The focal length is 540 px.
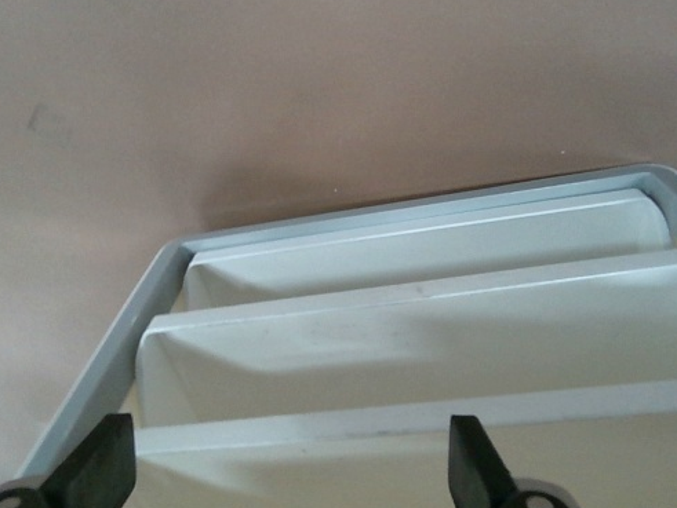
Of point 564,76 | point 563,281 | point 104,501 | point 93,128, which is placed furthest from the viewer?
point 93,128

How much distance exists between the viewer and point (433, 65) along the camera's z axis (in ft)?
0.871

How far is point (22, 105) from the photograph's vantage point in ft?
0.974

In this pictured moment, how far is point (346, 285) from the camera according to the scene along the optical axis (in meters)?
0.305

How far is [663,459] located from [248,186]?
234 mm

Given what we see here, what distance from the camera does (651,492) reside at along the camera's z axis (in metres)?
0.181

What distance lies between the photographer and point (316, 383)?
0.829 feet

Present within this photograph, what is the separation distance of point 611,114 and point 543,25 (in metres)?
0.059

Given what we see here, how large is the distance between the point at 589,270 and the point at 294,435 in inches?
5.31

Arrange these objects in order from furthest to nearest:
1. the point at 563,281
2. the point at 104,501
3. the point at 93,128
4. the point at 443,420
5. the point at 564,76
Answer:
the point at 93,128 → the point at 564,76 → the point at 563,281 → the point at 443,420 → the point at 104,501

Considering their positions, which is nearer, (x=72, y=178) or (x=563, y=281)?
(x=563, y=281)

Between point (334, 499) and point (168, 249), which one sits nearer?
point (334, 499)

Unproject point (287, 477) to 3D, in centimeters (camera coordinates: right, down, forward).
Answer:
(-1.8, 7.9, 18.9)

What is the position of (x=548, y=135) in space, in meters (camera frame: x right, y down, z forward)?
(0.109, -0.062, 0.279)

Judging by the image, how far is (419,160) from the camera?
0.960ft

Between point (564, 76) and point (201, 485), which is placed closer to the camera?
point (201, 485)

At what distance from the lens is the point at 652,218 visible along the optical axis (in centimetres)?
26.5

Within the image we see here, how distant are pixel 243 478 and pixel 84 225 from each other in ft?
0.716

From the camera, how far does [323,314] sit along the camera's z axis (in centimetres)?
23.5

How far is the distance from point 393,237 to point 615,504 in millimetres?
155

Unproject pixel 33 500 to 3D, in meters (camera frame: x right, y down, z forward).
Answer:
(-0.063, 0.051, 0.109)

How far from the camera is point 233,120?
0.290 meters

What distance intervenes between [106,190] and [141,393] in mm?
141
